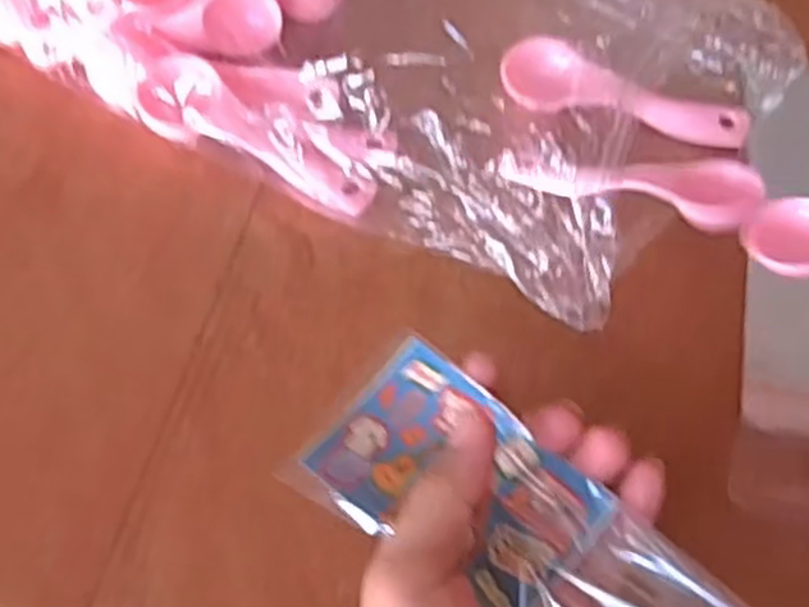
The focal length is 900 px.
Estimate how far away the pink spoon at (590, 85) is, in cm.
40.2
